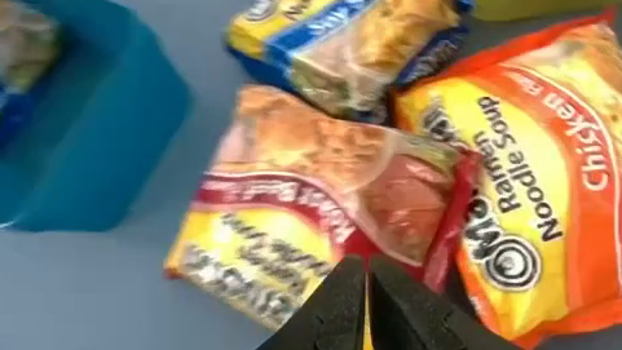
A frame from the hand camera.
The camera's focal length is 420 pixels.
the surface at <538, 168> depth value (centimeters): 16.4
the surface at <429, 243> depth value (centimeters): 17.4
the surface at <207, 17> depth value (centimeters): 28.4
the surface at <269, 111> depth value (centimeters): 20.8
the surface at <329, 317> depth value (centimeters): 6.9
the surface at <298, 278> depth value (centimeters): 17.8
